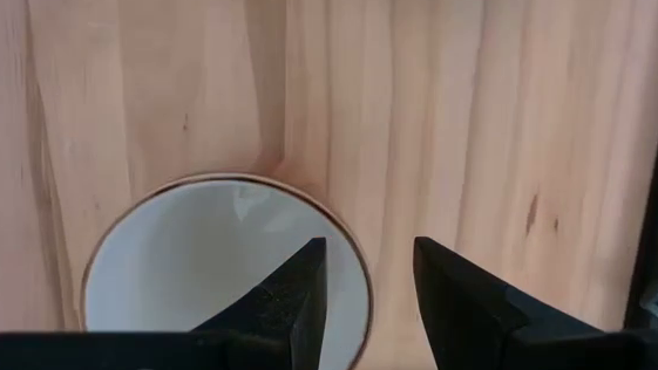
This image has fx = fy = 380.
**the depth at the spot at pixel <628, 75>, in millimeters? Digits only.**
252

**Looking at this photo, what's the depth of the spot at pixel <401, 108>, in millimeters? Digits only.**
241

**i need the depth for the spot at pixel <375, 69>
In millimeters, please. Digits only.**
234

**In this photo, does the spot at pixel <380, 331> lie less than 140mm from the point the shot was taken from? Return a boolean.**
False

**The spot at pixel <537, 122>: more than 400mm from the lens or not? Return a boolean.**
False

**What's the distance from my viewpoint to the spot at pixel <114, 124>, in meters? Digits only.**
0.226

